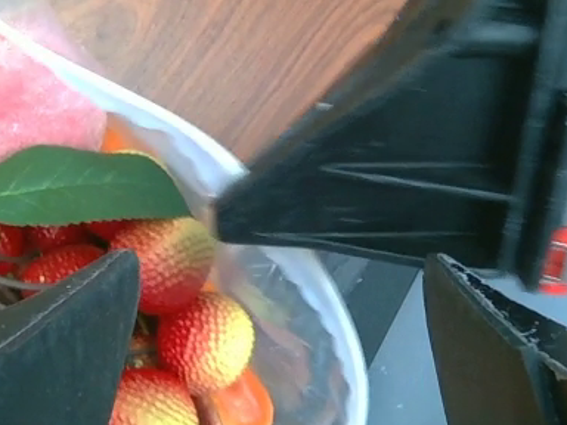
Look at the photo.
If the camera were level and pointing due north, would the green leaf be toward the east or west?
Answer:
west
If the camera pans right, will the green leaf drift toward the middle of the frame?
Answer:
no
